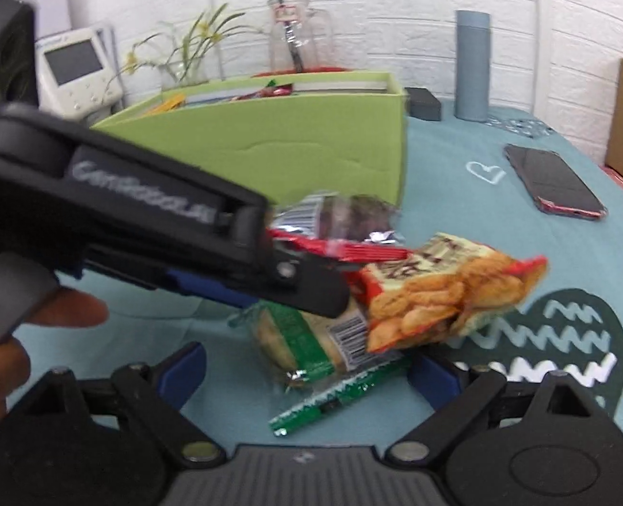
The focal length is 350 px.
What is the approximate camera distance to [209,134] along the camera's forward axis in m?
0.25

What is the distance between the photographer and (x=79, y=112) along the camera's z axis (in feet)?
2.03

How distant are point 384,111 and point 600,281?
0.19 meters

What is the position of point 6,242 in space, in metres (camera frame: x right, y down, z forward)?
(-0.100, -0.004, 0.085)

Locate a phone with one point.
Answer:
(554, 183)

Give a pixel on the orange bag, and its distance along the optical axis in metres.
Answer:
(439, 297), 0.130 metres

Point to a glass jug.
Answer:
(296, 39)

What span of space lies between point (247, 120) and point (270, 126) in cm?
1.8

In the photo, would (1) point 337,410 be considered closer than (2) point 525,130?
Yes

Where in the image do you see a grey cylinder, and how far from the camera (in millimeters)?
[473,66], 459 millimeters

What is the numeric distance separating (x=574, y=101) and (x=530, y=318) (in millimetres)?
688

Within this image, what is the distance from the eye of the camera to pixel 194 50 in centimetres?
58.7

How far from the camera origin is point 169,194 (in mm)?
75

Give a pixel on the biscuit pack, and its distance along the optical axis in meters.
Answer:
(310, 340), 0.143 meters

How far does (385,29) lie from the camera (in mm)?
589

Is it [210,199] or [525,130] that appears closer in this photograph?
[210,199]

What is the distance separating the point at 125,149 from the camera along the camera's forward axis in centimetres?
6.7

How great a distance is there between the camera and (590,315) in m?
0.16

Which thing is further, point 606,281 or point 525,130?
point 525,130

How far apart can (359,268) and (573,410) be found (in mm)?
119

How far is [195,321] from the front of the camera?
191mm

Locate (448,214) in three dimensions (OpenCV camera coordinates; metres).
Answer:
(0.108, -0.031, 0.264)
